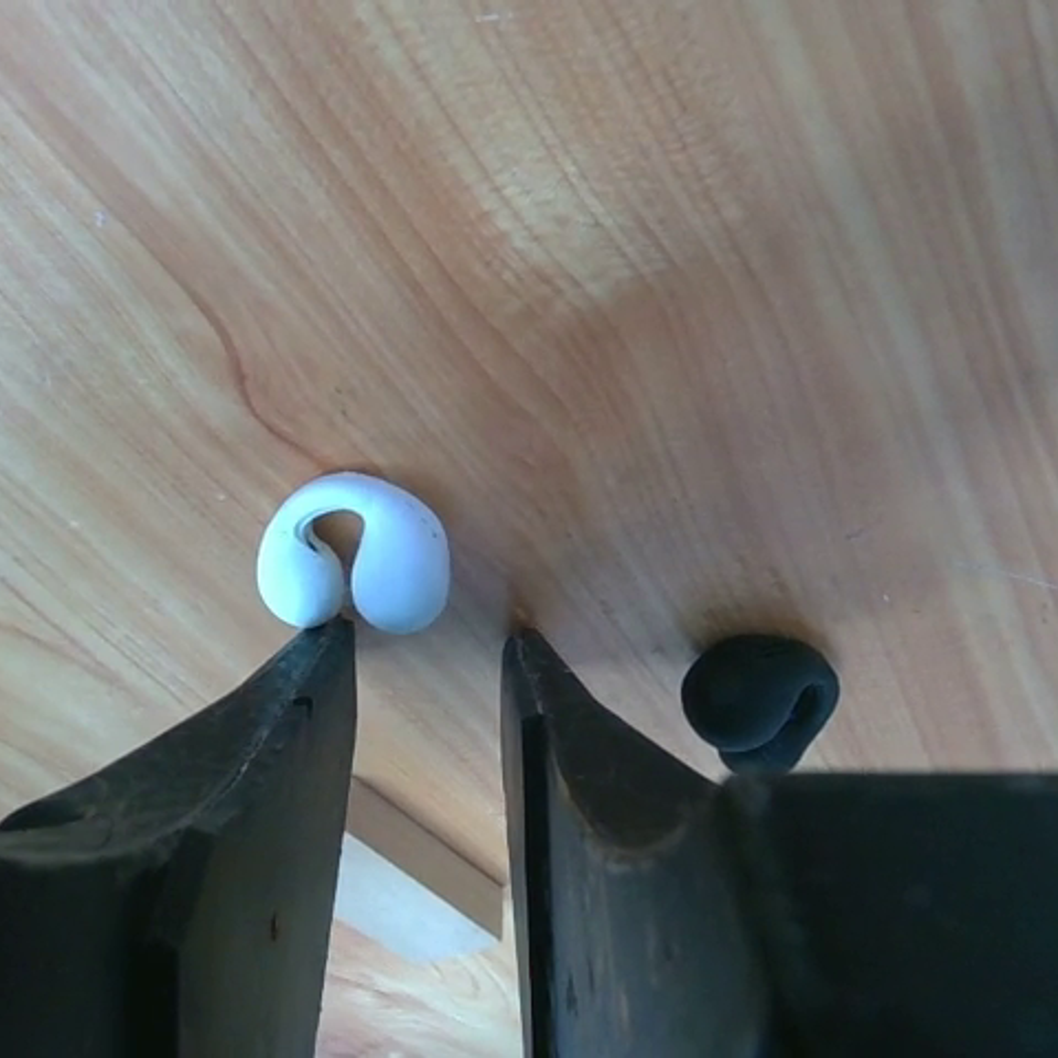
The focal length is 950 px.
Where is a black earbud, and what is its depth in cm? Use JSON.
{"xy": [761, 688], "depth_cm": 13.8}
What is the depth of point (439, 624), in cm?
14.8
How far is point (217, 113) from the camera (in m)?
0.098
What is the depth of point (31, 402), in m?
0.125
